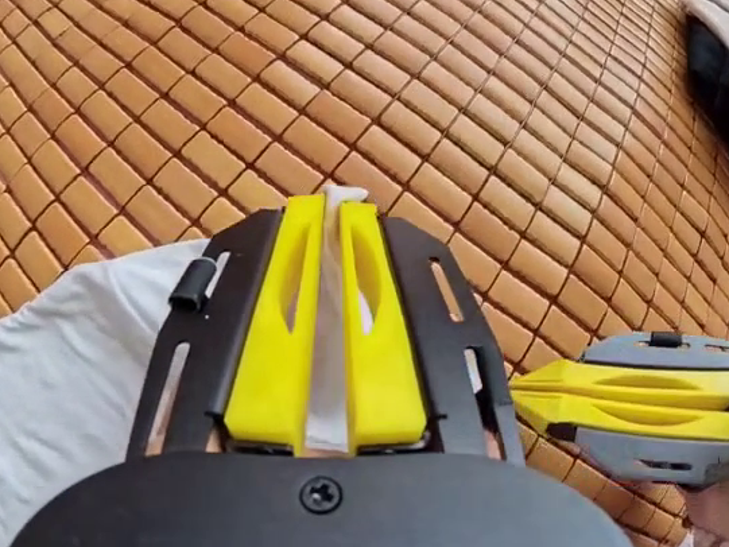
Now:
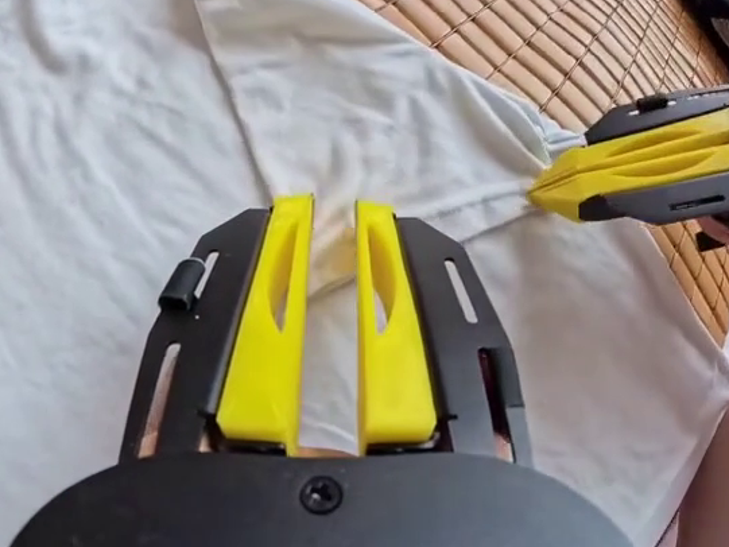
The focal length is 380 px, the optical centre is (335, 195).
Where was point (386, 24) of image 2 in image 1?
hidden
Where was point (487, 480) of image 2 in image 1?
on the gripper
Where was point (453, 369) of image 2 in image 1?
on the gripper
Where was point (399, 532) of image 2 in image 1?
on the gripper
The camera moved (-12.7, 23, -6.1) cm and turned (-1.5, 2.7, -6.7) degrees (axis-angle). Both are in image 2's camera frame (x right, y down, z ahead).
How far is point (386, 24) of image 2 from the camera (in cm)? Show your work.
In image 1: hidden, so can't triangulate
Estimated depth ≈ 20.6 cm
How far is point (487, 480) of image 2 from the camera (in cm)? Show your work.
In image 1: it moves with the camera, so can't triangulate
Estimated depth ≈ 4.6 cm
